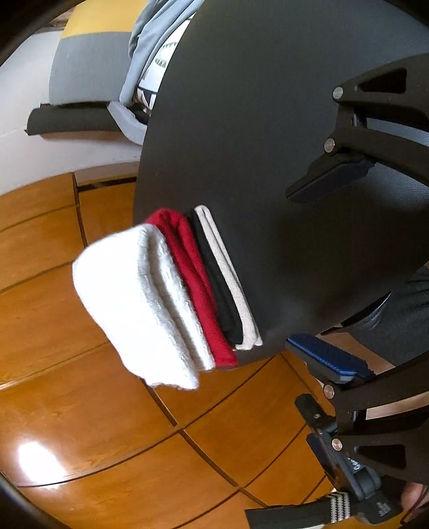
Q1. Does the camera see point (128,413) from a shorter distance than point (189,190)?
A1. No

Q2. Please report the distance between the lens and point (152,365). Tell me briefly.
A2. Maybe 8.9 inches.

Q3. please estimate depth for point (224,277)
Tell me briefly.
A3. It's about 11.5 inches away.

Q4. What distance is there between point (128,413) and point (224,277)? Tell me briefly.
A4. I get 25.0 inches.

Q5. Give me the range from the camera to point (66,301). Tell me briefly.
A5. 23.3 inches.

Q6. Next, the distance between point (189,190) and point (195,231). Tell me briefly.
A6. Roughly 3.3 inches in a straight line.

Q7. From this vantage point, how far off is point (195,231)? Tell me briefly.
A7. 11.3 inches from the camera.

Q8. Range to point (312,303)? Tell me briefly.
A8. Its depth is about 9.5 inches.

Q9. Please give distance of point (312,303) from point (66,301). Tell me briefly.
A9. It comes to 32.3 inches.

